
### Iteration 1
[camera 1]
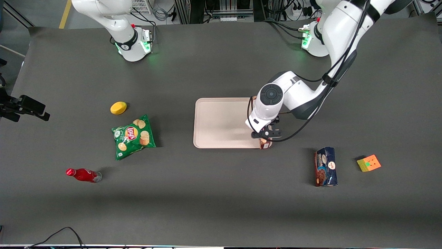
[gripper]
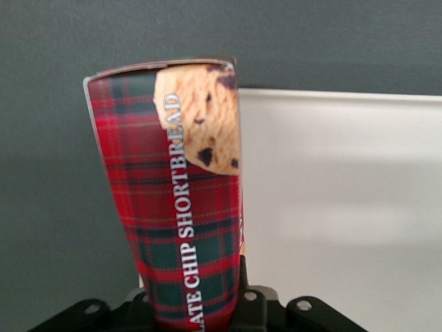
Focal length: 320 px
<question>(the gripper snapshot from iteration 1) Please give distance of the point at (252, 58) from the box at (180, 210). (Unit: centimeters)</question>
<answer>14.0 centimeters</answer>
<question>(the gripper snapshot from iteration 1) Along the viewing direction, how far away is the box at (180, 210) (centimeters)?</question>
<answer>9.1 centimeters</answer>

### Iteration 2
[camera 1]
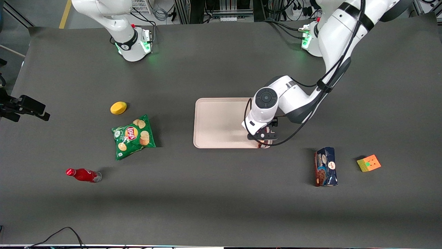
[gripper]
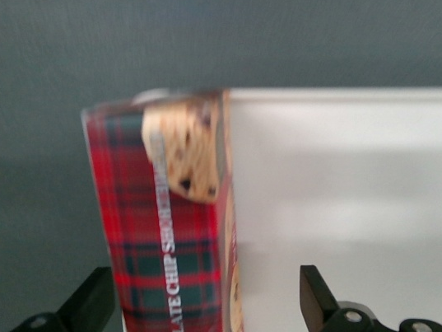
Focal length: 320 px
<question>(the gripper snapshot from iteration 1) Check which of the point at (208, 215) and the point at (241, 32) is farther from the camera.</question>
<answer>the point at (241, 32)</answer>
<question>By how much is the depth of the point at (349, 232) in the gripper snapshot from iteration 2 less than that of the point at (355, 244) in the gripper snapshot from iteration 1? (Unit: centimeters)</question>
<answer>3.1 centimeters</answer>
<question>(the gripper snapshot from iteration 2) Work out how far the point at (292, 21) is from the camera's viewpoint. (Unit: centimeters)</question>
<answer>17.0 centimeters</answer>
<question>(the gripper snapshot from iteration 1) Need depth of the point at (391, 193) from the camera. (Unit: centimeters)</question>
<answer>21.7 centimeters</answer>
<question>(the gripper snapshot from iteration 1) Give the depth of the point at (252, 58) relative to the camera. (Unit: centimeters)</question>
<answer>20.1 centimeters</answer>
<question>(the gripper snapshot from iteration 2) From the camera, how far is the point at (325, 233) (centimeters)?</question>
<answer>19.7 centimeters</answer>
